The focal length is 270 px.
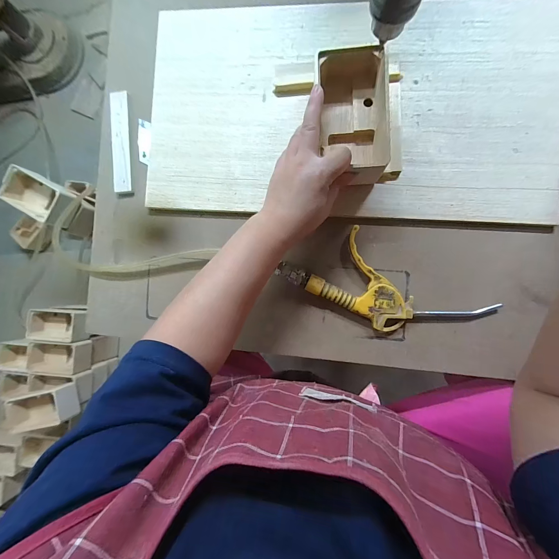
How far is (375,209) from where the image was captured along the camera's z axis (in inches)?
12.58

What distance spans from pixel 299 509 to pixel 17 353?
0.935m

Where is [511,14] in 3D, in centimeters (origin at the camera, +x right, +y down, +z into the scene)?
(26.5, -30.3, 30.7)

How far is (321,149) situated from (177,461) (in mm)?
304

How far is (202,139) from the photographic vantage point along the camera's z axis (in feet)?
1.149

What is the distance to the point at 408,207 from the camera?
12.47 inches

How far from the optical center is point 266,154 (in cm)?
33.9

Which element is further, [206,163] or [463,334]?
[206,163]

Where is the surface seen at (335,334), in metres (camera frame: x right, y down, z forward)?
(0.070, 0.069, 0.336)

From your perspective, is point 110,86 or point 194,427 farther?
point 110,86

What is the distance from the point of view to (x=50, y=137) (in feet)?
2.734

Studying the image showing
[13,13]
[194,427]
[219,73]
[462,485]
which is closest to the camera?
[462,485]

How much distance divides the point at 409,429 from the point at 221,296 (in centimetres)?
18.7

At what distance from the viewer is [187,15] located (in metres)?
0.350

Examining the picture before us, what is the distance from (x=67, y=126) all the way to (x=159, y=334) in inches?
38.29

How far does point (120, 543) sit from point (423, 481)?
6.75 inches

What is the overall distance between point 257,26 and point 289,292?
34.0cm

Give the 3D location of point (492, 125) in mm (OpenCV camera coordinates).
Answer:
(245, -178, 309)

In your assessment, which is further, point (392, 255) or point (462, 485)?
point (392, 255)

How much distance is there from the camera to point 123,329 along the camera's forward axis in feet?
1.207

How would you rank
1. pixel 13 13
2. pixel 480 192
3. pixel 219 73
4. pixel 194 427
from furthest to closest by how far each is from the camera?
1. pixel 13 13
2. pixel 219 73
3. pixel 480 192
4. pixel 194 427

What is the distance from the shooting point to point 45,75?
81.3 centimetres

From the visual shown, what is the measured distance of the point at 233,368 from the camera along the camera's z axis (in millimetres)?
407
